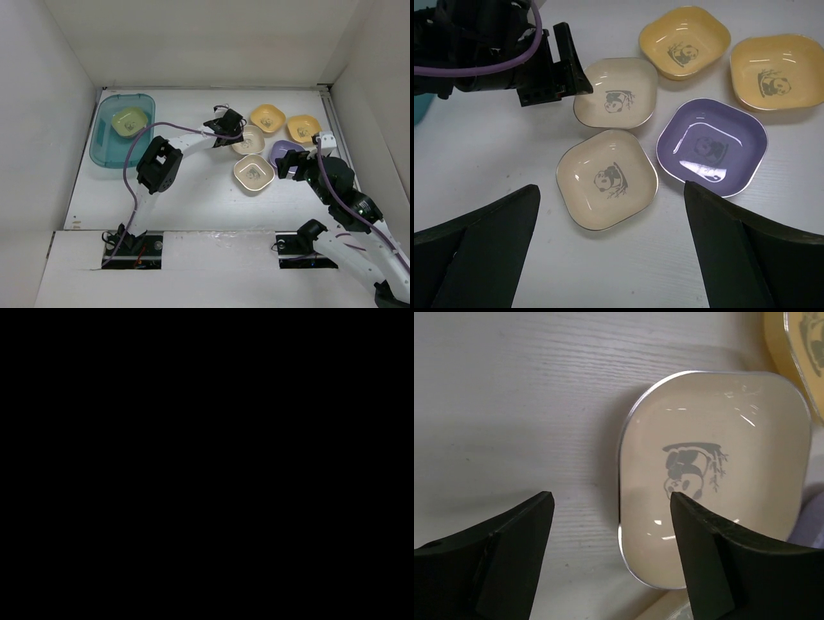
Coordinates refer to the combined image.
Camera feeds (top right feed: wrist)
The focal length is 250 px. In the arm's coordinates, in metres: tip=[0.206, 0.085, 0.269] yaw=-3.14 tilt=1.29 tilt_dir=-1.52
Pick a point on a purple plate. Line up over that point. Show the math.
Purple plate: at (712, 146)
Going straight down, the gripper lands at: (647, 234)
Error right in the image ≈ 0.111 m
Error up in the image ≈ 0.132 m
Image right, in the arm's axes = (cos(yaw), sin(yaw)) = (cos(-3.14), sin(-3.14)) = (-1.000, -0.002)
Image up, in the arm's axes = (-sin(yaw), cos(yaw)) = (0.002, -1.000)
Move = error right × image right + error up × image up = 0.111 × (-1.000, -0.002) + 0.132 × (0.002, -1.000) = (-0.111, -0.132) m
Target = tip + move = (0.206, 0.085) + (-0.111, -0.132) = (0.095, -0.047) m
Length of the move = √((-0.111)² + (-0.132)²) = 0.172 m
Lined up already (within 0.02 m)? 0.172 ≥ 0.02, so no
